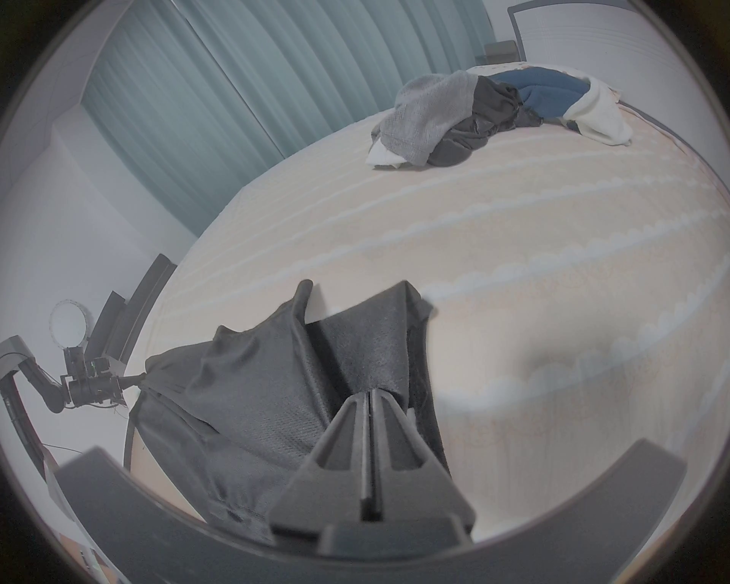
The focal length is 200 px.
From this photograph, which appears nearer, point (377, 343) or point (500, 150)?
point (377, 343)

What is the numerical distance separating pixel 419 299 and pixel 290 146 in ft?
5.476

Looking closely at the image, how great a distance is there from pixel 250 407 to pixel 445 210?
243 mm

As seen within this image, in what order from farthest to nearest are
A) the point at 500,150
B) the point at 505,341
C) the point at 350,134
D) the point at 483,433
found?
the point at 350,134 → the point at 500,150 → the point at 505,341 → the point at 483,433

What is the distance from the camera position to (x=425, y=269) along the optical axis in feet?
0.502

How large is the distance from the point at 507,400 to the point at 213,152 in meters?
2.133

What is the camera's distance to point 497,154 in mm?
205

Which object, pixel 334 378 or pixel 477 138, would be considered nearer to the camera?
pixel 334 378

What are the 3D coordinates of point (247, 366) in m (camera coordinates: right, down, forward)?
(-0.101, 0.064, 0.149)

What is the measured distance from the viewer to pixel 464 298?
0.415 ft

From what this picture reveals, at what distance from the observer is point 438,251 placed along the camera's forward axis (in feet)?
0.516

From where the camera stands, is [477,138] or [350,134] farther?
[350,134]

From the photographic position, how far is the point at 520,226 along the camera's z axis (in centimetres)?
13.5

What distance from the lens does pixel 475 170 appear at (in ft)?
0.662

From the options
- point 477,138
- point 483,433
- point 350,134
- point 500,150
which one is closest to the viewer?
point 483,433

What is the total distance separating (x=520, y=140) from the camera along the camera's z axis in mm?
205

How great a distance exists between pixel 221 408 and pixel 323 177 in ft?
1.469

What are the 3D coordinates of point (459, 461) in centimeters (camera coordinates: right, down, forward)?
(4.9, 8.7, 7.6)

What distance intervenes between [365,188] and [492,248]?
214mm

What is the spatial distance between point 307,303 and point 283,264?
0.328 ft

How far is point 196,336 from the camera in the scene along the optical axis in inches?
10.32

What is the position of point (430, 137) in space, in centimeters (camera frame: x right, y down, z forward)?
(8.5, -19.8, 20.6)

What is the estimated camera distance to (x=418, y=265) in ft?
0.518
